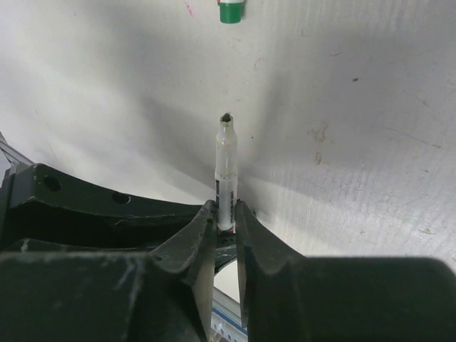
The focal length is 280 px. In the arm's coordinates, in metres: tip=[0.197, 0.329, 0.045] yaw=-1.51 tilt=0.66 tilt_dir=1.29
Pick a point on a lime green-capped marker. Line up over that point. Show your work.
Lime green-capped marker: at (231, 18)
Where the gripper would land: (226, 205)
Offset right in the picture ≈ -0.011 m
Offset up in the picture ≈ 0.086 m
Picture right, in the arm's axes = (cos(yaw), sin(yaw)) = (cos(-1.51), sin(-1.51)) = (0.061, -0.998)
Picture up, in the arm's axes = (-sin(yaw), cos(yaw)) = (0.998, 0.061)
Move = offset right × picture right + offset up × picture up = -0.011 × (0.061, -0.998) + 0.086 × (0.998, 0.061) = (0.085, 0.016) m
New position = tip + move = (0.197, 0.329) + (0.085, 0.016) = (0.282, 0.345) m
Length of the move = √(0.085² + 0.016²) = 0.086 m
Lined up before moving (within 0.02 m)? 0.086 ≥ 0.02, so no
